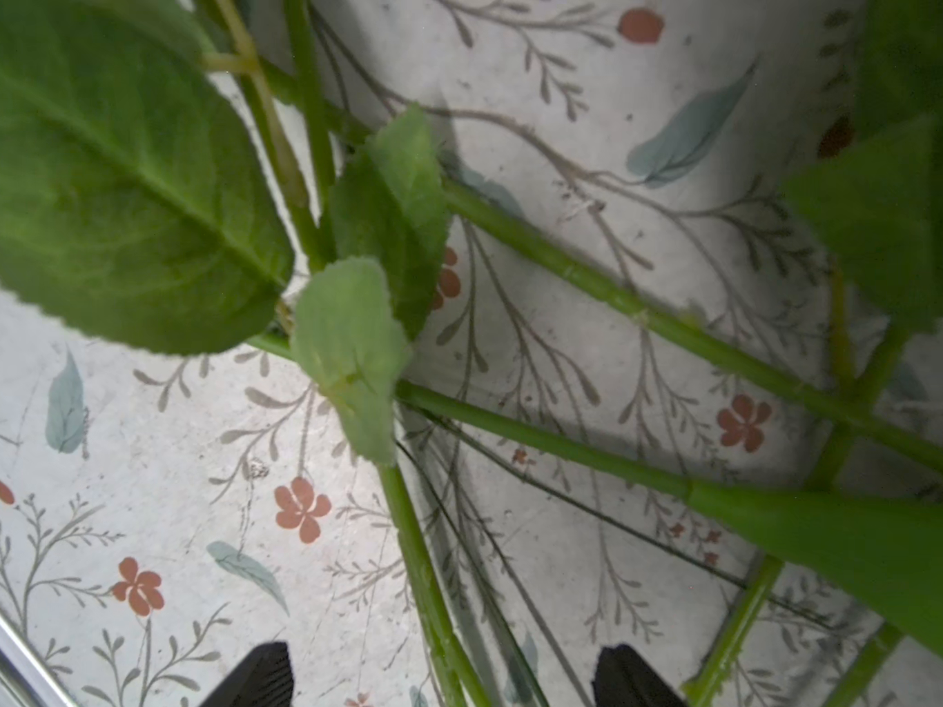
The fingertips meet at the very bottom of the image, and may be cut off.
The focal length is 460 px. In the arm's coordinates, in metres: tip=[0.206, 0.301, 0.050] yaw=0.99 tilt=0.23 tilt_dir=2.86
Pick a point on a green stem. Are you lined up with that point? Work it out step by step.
Green stem: at (428, 572)
Going straight down, the gripper lands at: (460, 549)
Gap right in the picture ~ -0.009 m
Gap up in the picture ~ -0.005 m
Picture right, in the arm's axes = (cos(yaw), sin(yaw)) = (cos(0.99), sin(0.99)) = (0.549, 0.836)
Picture up, in the arm's axes = (-sin(yaw), cos(yaw)) = (-0.836, 0.549)
Move = gap right * picture right + gap up * picture up = -0.009 * (0.549, 0.836) + (-0.005) * (-0.836, 0.549) = (-0.001, -0.010) m
Goal = tip + move = (0.206, 0.301) + (-0.001, -0.010) = (0.205, 0.291) m
Length of the move = sqrt((-0.001)**2 + (-0.010)**2) = 0.010 m
Lined up (within 0.02 m)? 0.010 < 0.02, so yes
